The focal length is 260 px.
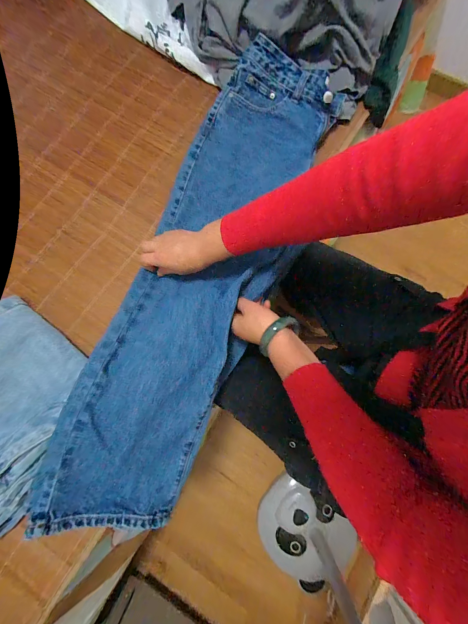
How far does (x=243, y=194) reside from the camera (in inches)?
18.43

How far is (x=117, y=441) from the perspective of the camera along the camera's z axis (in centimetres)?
37.7

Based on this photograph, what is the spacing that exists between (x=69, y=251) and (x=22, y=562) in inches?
19.32

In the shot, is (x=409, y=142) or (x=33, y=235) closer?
(x=409, y=142)

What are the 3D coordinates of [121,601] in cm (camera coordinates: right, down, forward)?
(-31.7, 80.6, 75.0)

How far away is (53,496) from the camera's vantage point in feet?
1.133

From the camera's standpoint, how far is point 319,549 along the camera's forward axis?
2.555ft

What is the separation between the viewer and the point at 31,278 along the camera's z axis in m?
0.462

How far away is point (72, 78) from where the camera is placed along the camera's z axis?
0.547 m

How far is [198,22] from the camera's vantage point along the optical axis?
490mm

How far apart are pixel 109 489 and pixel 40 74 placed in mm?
825

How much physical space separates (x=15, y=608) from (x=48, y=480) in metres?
0.216

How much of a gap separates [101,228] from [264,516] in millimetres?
963

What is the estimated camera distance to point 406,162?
0.700ft

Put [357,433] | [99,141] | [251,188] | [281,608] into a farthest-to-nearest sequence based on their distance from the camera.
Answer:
[281,608]
[99,141]
[251,188]
[357,433]

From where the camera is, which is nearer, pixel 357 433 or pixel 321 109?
pixel 357 433

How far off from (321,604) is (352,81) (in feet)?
4.575

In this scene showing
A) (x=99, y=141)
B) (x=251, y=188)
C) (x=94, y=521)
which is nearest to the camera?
(x=94, y=521)

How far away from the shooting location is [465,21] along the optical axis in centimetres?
67.1

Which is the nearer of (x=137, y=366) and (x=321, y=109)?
(x=137, y=366)

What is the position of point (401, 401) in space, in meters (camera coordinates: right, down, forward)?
(0.204, 0.108, 0.320)

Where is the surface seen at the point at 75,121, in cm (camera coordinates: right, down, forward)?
(-33.0, -39.8, 52.3)

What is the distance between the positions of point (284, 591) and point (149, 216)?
3.837ft
